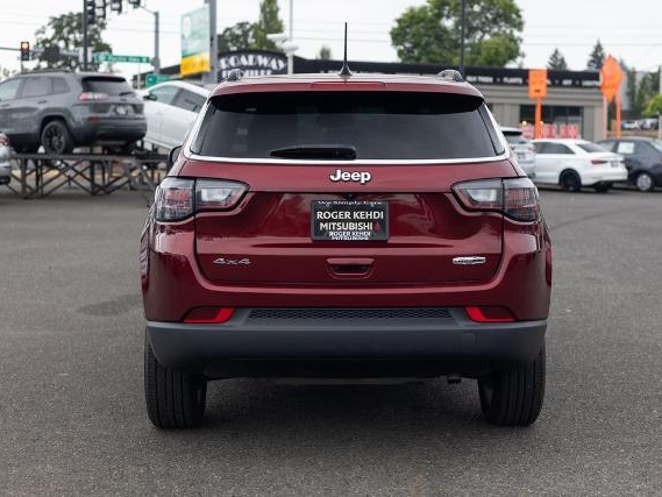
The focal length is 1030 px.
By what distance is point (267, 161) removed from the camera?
14.7 feet

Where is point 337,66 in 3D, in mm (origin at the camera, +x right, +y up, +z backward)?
(366, 9504, -53905)

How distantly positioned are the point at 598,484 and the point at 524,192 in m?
1.29

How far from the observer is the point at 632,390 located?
5993 millimetres

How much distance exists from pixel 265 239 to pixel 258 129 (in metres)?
0.54

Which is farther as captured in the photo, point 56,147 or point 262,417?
point 56,147

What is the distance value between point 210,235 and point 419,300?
0.94m

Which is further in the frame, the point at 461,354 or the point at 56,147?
the point at 56,147

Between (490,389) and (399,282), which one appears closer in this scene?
(399,282)

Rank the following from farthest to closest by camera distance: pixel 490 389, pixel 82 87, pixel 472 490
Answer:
1. pixel 82 87
2. pixel 490 389
3. pixel 472 490

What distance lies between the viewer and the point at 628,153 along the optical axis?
29441mm

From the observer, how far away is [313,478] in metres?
4.40

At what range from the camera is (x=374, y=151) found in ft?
14.8

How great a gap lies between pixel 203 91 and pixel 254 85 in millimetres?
18067

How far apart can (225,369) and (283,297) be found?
0.45m

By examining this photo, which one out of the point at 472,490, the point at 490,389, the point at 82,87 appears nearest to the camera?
the point at 472,490

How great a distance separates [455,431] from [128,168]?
17.0m

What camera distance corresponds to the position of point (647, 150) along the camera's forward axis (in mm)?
28968

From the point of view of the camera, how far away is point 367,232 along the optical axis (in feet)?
14.4

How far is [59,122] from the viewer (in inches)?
823

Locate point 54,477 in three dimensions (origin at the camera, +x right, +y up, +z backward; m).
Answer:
(-1.19, -0.98, -4.42)

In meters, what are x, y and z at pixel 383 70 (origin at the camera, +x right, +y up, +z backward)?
(2.95, 10.02, -57.91)

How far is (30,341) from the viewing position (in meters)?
7.42
